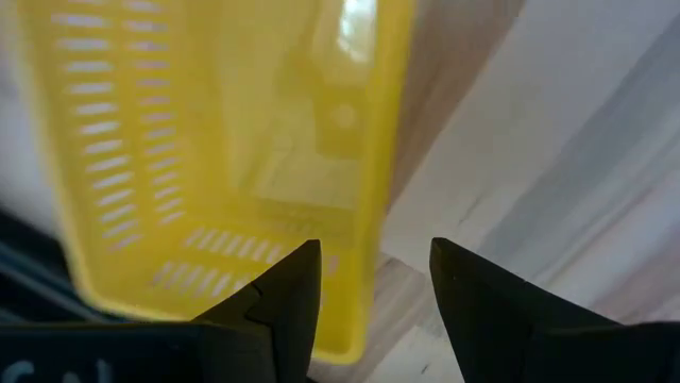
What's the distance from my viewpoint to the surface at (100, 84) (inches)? Looks like 5 inches.
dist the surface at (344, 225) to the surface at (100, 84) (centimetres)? Around 12 centimetres.
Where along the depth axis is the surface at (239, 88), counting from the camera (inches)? Maybe 6 inches.
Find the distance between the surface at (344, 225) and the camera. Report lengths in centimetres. 17 centimetres from the camera.
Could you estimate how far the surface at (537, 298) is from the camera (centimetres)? I'd estimate 7 centimetres.
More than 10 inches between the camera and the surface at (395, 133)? no
